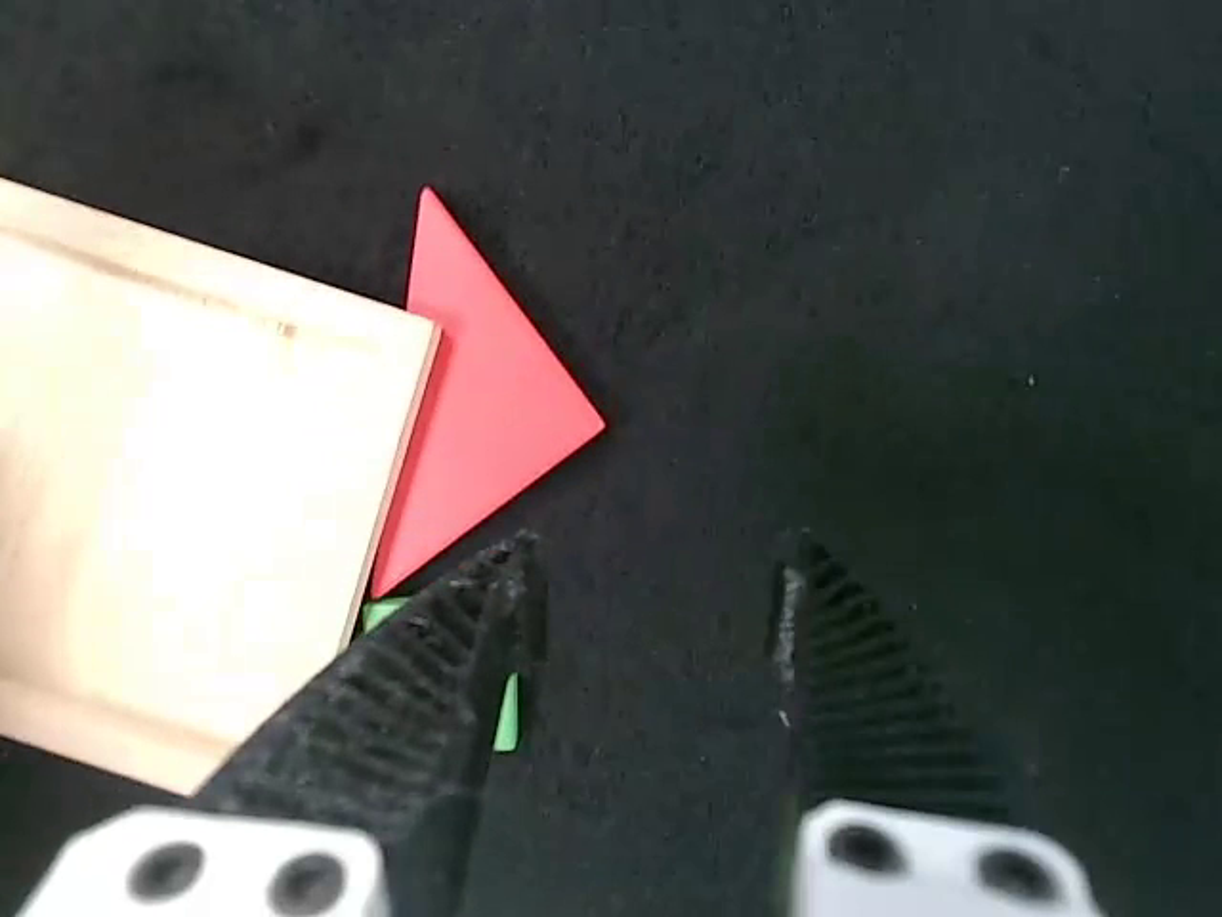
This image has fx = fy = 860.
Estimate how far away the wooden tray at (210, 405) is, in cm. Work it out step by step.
Real size ≈ 12.3 cm
Edges: (72, 756), (221, 252)
Size in the image = √((221 - 72)² + (756 - 252)²) = 526 px
Depth = focal length · real size / size in the image = 860 · 12.3 / 526 = 20.1 cm
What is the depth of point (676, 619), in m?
0.210
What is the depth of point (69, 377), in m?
0.198
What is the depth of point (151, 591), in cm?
20.3
